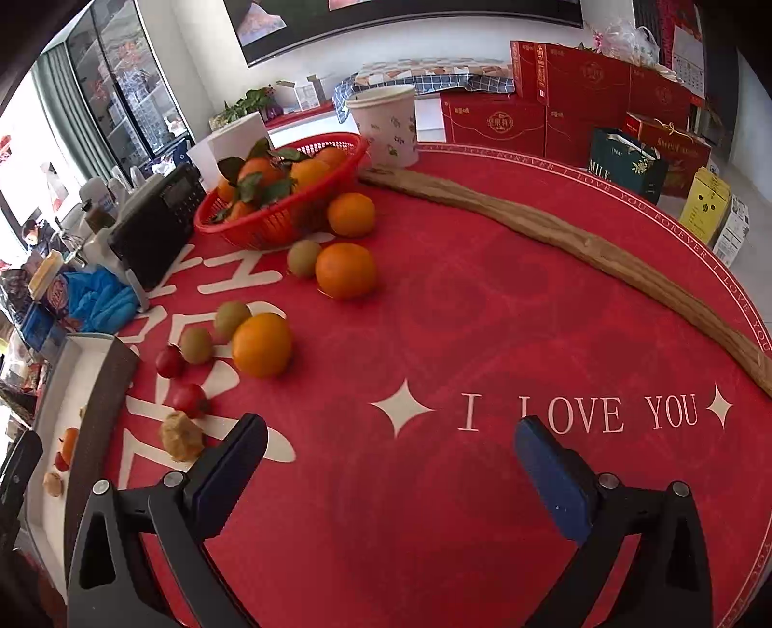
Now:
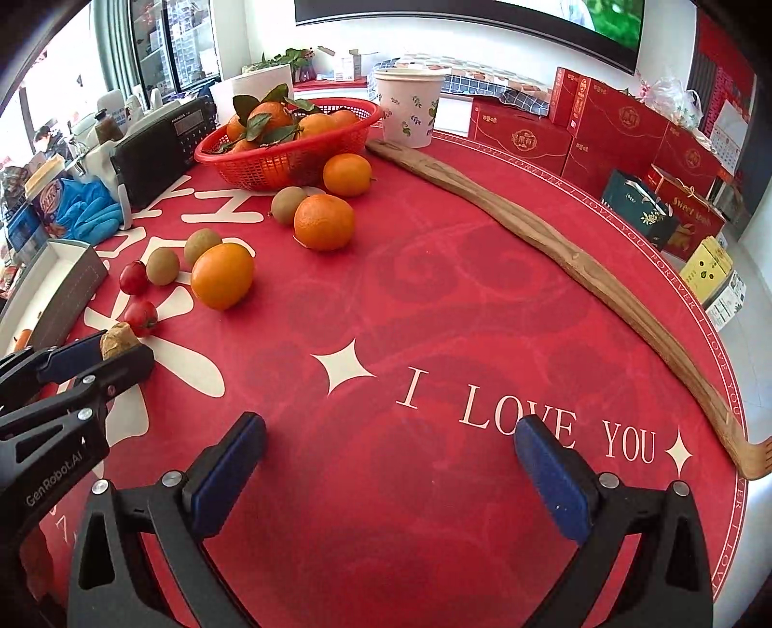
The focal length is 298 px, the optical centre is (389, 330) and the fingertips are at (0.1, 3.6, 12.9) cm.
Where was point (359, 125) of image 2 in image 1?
[350, 162]
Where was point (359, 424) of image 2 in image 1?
[430, 457]
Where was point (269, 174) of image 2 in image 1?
[275, 230]
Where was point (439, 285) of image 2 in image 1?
[470, 306]
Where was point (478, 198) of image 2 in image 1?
[481, 207]
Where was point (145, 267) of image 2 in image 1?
[179, 349]
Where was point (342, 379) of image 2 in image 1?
[405, 420]
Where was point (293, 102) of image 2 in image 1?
[277, 153]
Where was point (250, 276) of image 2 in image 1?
[289, 339]
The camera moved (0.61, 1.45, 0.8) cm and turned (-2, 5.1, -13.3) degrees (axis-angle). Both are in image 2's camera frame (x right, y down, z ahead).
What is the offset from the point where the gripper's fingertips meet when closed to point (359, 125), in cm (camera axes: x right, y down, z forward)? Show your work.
In image 1: (350, 162)
Lens distortion: too large to triangulate
Estimated depth ≈ 17.8 cm
Right of the camera ≈ -2.1 cm
Down from the camera ≈ -14.9 cm
From the fingertips = (right, down, depth) − fingertips = (-2.1, -14.9, 17.8) − (0.1, 3.6, 12.9) = (-2.2, -18.5, 4.9) cm
Would the fingertips close on that exact spot? no
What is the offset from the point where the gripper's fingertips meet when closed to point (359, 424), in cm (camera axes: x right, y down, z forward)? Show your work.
In image 1: (430, 457)
Lens distortion: too large to triangulate
Estimated depth ≈ 11.5 cm
Right of the camera ≈ -1.2 cm
Down from the camera ≈ 3.8 cm
From the fingertips = (right, down, depth) − fingertips = (-1.2, 3.8, 11.5) − (0.1, 3.6, 12.9) = (-1.3, 0.2, -1.4) cm
Would the fingertips close on that exact spot? yes
